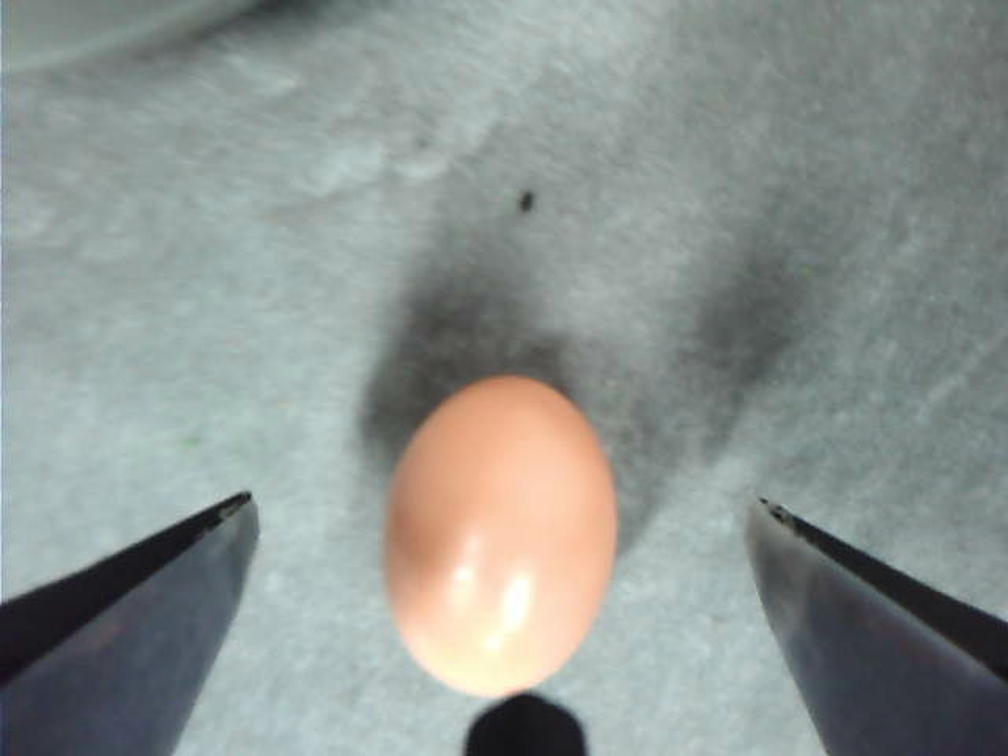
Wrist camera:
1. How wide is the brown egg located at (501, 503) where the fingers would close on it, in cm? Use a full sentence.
To fit around the brown egg located at (501, 503), the fingers should spread 4.1 cm.
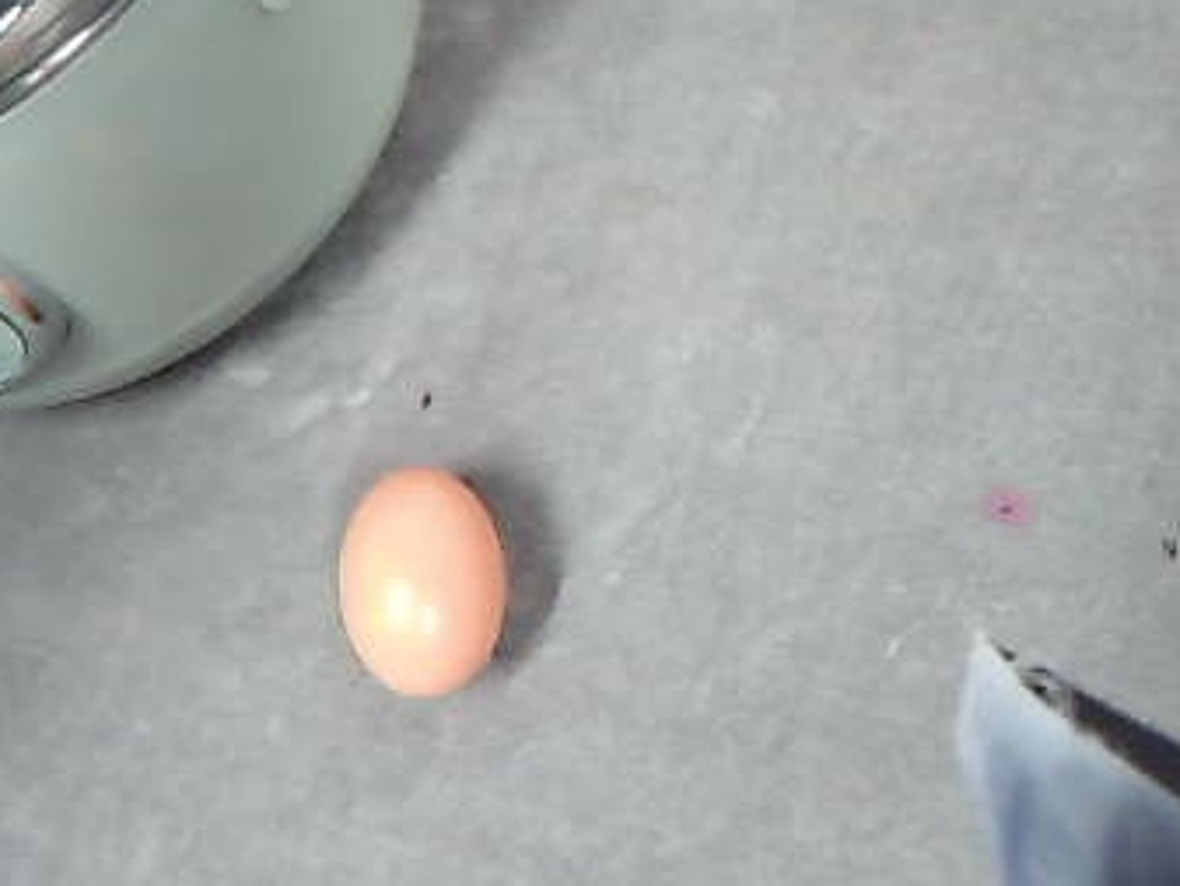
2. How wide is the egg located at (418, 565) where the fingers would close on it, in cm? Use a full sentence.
To fit around the egg located at (418, 565), the fingers should spread 4.1 cm.
